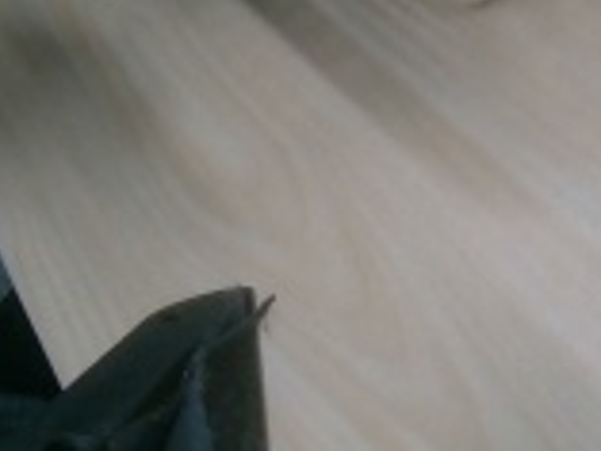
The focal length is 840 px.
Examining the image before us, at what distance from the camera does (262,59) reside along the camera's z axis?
0.832 ft

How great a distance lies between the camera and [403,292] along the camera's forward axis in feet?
0.601

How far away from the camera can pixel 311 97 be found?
0.772 feet

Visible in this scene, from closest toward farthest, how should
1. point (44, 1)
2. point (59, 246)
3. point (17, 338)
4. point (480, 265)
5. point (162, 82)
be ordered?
point (480, 265), point (59, 246), point (162, 82), point (44, 1), point (17, 338)

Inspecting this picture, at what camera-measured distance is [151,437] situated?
2.92 inches

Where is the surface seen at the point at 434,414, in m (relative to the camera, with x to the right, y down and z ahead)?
(0.026, 0.038, 0.162)

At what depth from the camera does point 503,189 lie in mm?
189

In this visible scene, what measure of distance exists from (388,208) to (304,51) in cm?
6.9

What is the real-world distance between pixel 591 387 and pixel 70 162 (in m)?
0.165

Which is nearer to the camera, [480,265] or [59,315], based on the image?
[480,265]

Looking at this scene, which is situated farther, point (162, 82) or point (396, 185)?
point (162, 82)

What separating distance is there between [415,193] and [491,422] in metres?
0.064

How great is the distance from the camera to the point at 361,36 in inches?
9.58

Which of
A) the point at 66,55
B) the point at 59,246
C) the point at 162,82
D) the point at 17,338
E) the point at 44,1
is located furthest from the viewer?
the point at 17,338

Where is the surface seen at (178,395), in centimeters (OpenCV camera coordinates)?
(-1.1, 1.5, 7.9)

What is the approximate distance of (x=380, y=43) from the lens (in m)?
0.238

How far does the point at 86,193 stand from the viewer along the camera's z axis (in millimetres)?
246

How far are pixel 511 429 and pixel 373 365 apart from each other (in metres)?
0.034

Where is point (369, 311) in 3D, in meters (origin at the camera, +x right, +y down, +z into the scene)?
(0.016, 0.019, 0.184)

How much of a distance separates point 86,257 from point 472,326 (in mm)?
107

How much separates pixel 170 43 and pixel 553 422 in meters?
0.177

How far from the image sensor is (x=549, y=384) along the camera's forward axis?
156 mm

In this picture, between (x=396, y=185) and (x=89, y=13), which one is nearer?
(x=396, y=185)
